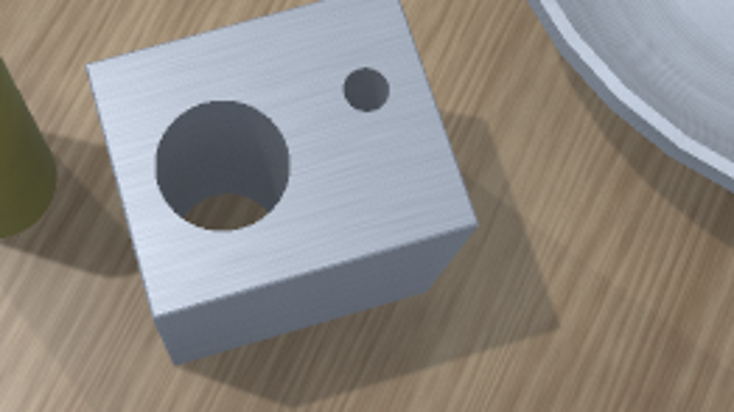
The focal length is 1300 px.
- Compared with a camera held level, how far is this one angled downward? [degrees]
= 76
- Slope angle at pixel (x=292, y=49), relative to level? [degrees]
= 0
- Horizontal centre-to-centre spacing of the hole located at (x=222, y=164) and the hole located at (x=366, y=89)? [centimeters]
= 3.2
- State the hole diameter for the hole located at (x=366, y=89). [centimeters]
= 0.9
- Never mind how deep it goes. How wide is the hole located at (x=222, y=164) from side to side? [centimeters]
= 2.6
